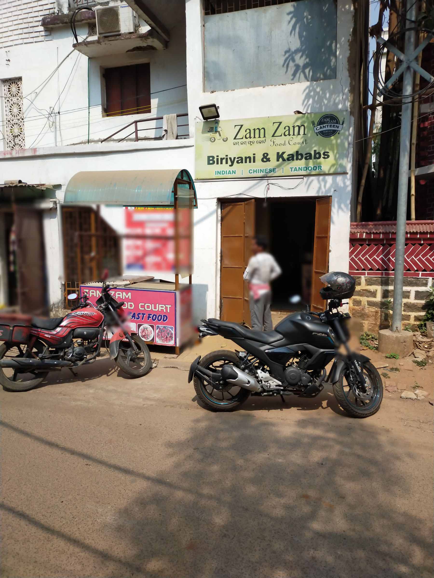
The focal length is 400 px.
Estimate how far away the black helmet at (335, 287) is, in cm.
322.5
